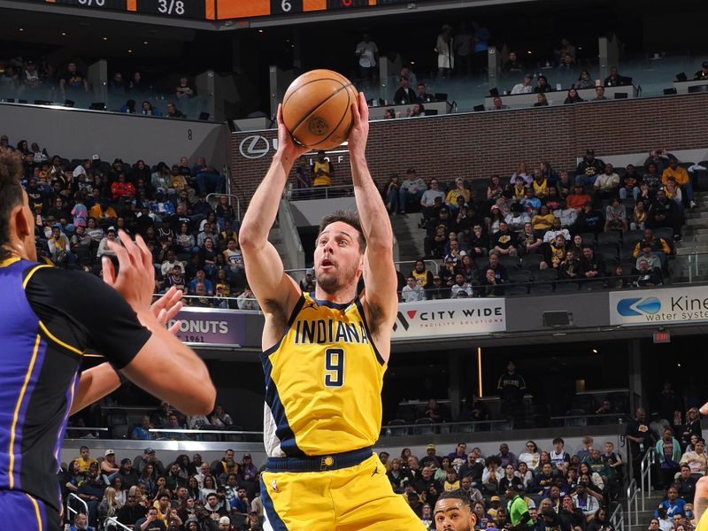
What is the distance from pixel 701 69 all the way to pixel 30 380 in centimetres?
3094

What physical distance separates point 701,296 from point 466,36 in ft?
40.9

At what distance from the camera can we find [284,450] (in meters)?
6.43

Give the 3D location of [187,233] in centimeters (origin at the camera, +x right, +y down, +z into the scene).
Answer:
(-385, -75, 2853)

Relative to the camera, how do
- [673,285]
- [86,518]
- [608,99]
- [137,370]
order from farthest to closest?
[608,99]
[673,285]
[86,518]
[137,370]

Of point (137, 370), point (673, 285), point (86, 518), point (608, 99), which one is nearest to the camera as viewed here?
point (137, 370)

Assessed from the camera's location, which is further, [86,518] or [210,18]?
[210,18]

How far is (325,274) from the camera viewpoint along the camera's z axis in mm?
6793

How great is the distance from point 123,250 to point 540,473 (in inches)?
761

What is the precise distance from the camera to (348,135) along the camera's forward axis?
7062 mm

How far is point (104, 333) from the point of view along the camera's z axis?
352 centimetres

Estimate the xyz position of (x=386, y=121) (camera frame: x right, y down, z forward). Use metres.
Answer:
(0.88, -3.94, 33.84)

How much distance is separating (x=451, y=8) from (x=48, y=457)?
104 ft

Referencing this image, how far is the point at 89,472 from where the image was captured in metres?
21.5

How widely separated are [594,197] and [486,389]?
20.5ft

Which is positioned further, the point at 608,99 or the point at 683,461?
the point at 608,99

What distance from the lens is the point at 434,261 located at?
26.9m

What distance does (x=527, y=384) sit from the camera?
30.4 metres

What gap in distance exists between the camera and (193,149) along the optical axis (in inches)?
1359

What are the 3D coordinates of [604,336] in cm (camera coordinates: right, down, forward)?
(557, 159, 2753)

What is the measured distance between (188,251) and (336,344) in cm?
2133

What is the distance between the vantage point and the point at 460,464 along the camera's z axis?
2338 cm
